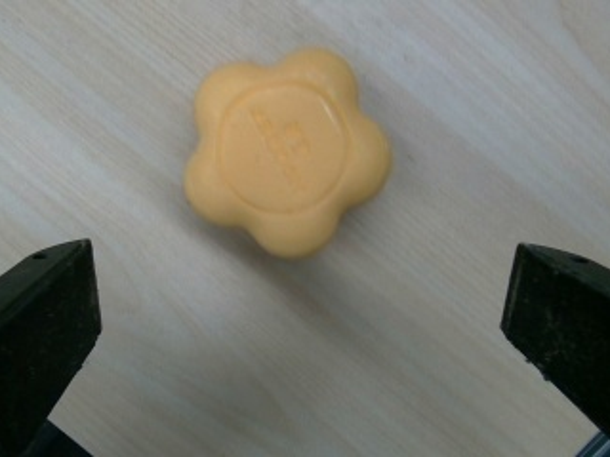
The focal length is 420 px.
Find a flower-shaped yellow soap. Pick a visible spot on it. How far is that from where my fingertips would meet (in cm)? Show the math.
Where the fingertips would meet: pixel (295, 252), depth ~ 11.2 cm
Flower-shaped yellow soap: pixel (288, 162), depth ~ 12.6 cm
Ahead = object depth - fingertip depth = 12.6 - 11.2 = 1.4 cm
Right of the fingertips ~ -0.1 cm
Down from the fingertips ~ -2.6 cm
Total distance = sqrt(ahead**2 + right**2 + down**2) = sqrt(1.4**2 + (-0.1)**2 + (-2.6)**2) = 3.0 cm
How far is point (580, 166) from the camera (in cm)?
15.1
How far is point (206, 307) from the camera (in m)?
0.161
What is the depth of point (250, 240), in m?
0.159
